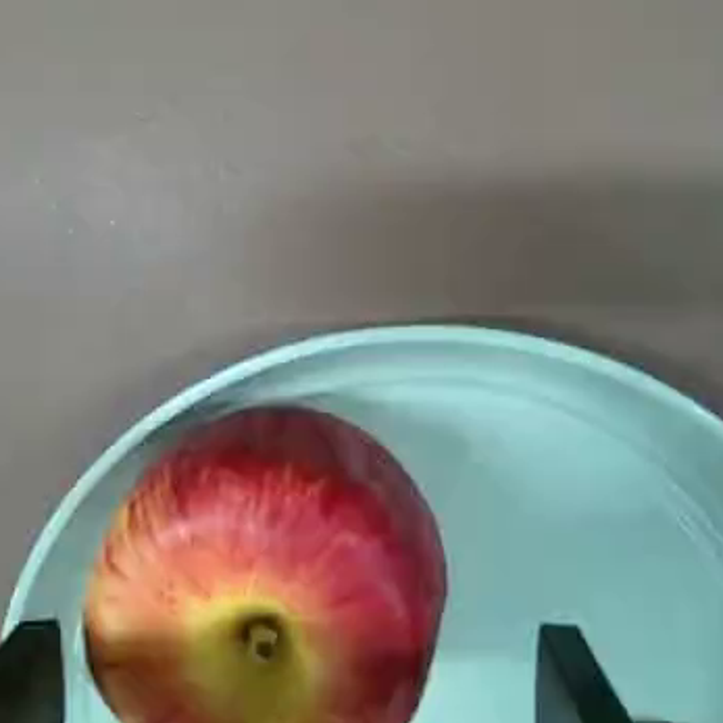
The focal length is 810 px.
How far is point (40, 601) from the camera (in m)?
0.189
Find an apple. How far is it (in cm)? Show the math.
Pixel: (267, 592)
Opposite edges: (101, 552), (434, 647)
Size in the image = √((434 − 101)² + (647 − 552)²) = 346 px
True size ≈ 6.3 cm
Distance = focal length × true size ÷ size in the image = 810 × 6.3 ÷ 346 = 14.7 cm
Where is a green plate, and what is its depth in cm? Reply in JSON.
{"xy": [601, 507], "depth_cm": 18.3}
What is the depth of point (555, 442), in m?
0.181
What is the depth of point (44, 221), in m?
0.194
